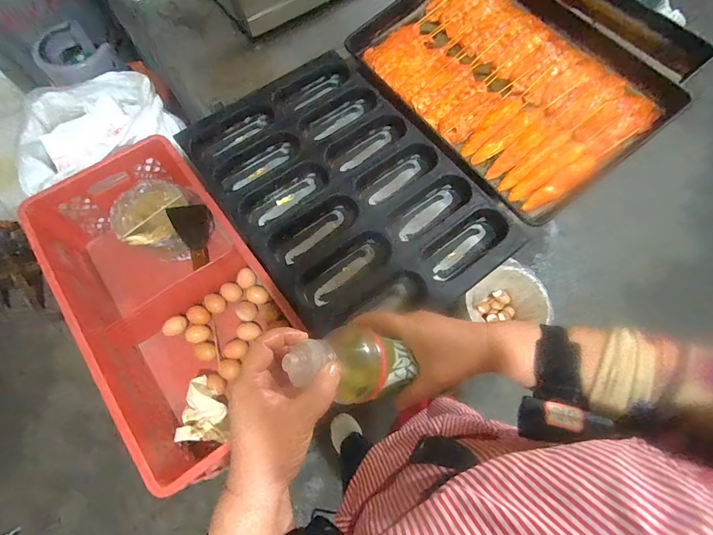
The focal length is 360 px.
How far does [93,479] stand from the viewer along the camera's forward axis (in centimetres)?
118.4

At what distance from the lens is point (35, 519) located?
1.11 meters

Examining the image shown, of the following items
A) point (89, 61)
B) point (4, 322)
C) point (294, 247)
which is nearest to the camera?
point (294, 247)

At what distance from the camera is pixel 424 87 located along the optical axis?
797mm

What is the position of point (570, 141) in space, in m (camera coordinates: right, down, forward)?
(0.427, -0.253, 0.713)

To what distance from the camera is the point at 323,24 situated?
1038mm

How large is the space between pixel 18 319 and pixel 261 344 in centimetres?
157.3

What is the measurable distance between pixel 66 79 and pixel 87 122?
129 millimetres

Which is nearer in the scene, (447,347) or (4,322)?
(447,347)

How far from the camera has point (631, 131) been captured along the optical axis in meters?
0.70

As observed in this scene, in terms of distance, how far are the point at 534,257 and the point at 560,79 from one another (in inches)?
33.31

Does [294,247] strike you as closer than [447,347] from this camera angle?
No

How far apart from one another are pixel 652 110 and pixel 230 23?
1.01 m

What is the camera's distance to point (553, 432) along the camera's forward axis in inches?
12.08

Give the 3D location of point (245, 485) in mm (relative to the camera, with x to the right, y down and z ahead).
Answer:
(-78, 154, 252)

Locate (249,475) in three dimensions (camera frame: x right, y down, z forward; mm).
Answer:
(-76, 148, 253)

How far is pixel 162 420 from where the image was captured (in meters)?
0.67

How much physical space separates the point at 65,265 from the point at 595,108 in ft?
3.69

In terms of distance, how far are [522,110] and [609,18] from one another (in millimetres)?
466

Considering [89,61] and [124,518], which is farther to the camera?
[124,518]

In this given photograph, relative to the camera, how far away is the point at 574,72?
0.75 m

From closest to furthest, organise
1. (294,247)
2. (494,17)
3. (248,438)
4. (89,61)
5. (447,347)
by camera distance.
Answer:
1. (248,438)
2. (447,347)
3. (294,247)
4. (494,17)
5. (89,61)

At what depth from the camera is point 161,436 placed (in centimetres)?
62.8
